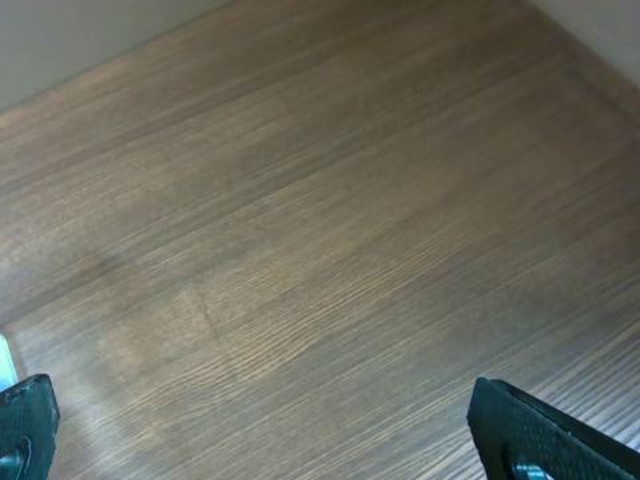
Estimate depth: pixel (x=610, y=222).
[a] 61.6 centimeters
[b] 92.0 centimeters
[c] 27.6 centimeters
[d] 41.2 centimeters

d

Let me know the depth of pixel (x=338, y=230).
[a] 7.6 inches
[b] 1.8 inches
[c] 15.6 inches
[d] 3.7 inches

c

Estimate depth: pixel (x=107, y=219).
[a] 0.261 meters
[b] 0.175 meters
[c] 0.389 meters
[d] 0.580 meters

c

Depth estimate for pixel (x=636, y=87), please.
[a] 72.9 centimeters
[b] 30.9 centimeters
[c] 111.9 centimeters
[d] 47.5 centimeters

d

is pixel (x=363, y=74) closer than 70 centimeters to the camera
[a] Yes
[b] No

a

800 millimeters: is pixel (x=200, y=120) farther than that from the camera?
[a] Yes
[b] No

b

